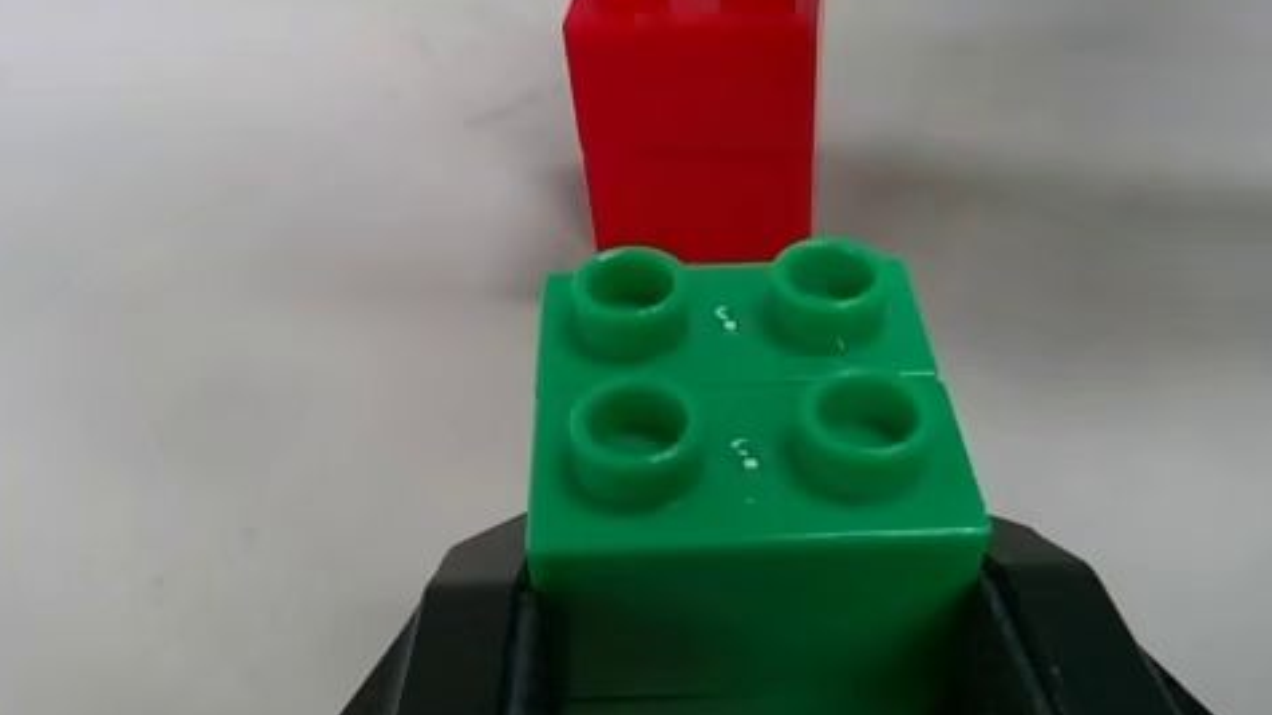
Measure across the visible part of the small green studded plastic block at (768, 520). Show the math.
Real size: about 3.2 cm
Edge pixels: (530, 530), (984, 511)
Size in the image = sqrt((984 - 530)^2 + (530 - 511)^2) = 454 px
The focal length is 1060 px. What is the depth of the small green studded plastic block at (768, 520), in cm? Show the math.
Depth = focal length * real size / size in the image = 1060 * 3.2 / 454 = 7.5 cm
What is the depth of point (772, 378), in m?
0.085
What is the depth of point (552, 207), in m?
0.165
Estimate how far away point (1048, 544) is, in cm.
8.0
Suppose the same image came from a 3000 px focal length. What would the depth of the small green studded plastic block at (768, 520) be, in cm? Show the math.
Depth = focal length * real size / size in the image = 3000 * 3.2 / 454 = 21.1 cm
